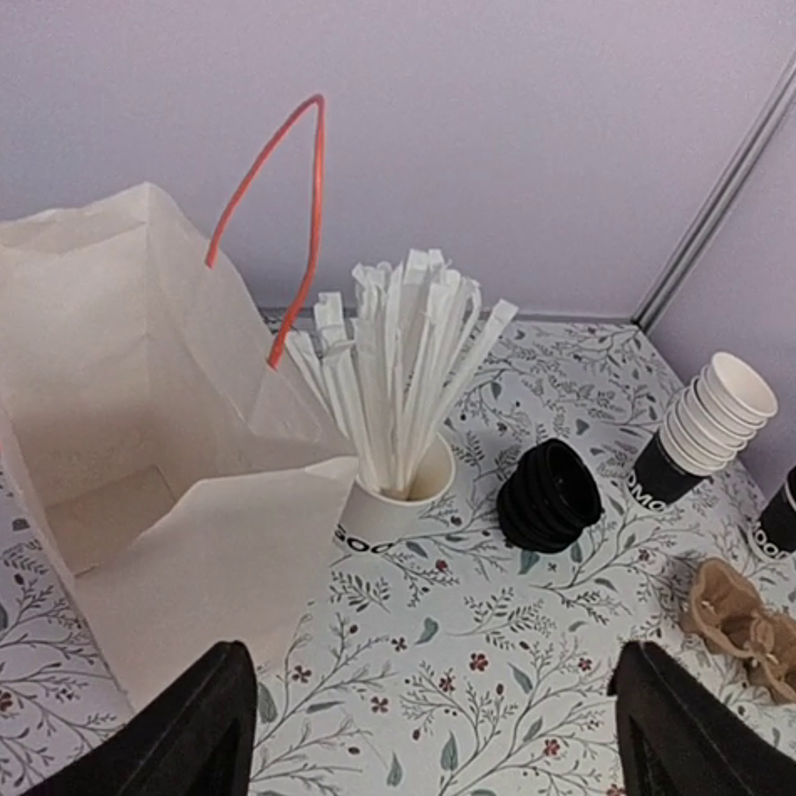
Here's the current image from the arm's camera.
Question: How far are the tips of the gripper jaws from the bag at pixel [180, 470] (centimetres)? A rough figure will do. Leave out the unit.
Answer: 35

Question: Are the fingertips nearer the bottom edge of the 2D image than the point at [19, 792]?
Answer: no

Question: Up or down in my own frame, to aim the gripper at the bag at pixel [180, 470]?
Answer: down

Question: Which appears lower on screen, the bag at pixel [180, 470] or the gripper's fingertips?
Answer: the gripper's fingertips

